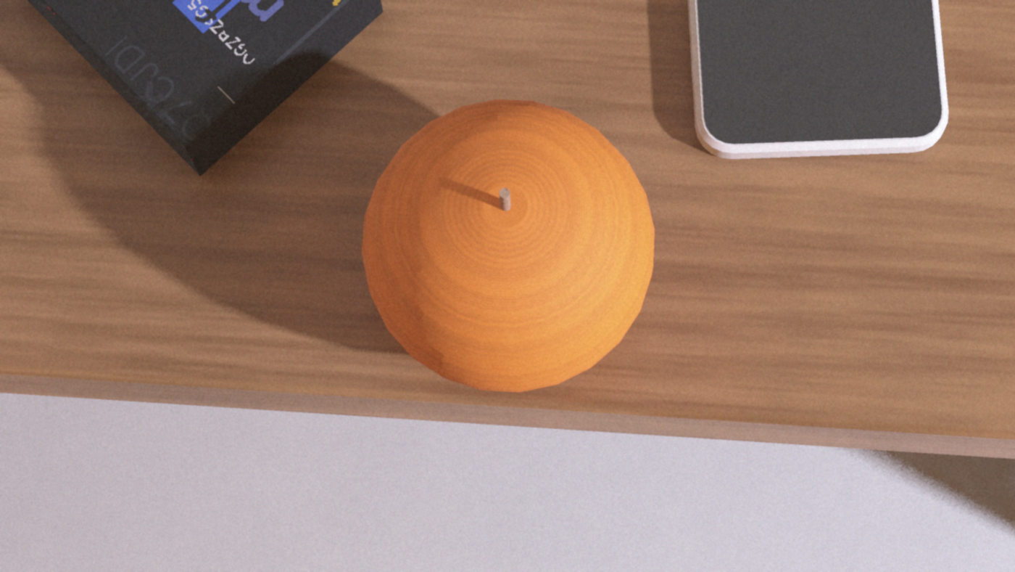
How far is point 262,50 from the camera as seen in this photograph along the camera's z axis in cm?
54.1

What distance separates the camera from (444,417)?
22.14 inches

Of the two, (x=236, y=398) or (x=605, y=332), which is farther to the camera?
(x=236, y=398)

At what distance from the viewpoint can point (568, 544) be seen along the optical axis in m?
1.234

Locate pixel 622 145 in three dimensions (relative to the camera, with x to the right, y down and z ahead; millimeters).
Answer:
(31, -38, 559)

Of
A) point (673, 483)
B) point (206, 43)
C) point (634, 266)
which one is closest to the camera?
point (634, 266)

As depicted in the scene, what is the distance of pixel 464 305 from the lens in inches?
19.11

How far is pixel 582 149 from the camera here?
496 millimetres

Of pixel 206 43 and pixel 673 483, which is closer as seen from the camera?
pixel 206 43

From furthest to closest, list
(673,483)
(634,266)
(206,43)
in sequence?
(673,483), (206,43), (634,266)

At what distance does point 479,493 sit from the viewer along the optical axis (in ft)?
4.080

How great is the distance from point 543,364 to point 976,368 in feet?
0.407

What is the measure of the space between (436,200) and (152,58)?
10.2 centimetres

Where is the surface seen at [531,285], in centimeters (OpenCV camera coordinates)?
(0.6, 0.0, 48.3)

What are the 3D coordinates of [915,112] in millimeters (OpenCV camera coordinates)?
(110, -47, 551)

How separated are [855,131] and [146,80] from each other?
0.622 ft

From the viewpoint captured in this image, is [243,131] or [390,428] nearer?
[243,131]

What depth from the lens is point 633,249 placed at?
0.496 metres

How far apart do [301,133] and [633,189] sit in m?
0.108

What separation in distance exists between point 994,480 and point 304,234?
30.72 inches

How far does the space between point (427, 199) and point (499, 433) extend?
2.532 feet

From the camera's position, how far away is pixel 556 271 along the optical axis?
19.05 inches

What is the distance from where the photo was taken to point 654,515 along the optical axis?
1.238m
